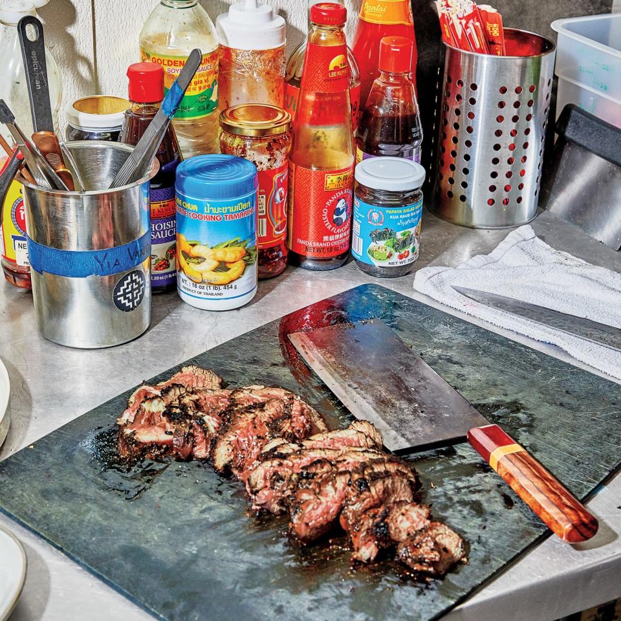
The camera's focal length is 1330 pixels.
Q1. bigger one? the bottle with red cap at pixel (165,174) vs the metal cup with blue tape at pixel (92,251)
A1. the bottle with red cap

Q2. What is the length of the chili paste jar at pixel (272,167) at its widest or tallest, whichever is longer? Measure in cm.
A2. 14.5 centimetres

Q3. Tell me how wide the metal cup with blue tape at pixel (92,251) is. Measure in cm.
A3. 9.4 centimetres

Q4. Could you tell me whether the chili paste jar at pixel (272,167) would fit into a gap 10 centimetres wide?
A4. yes

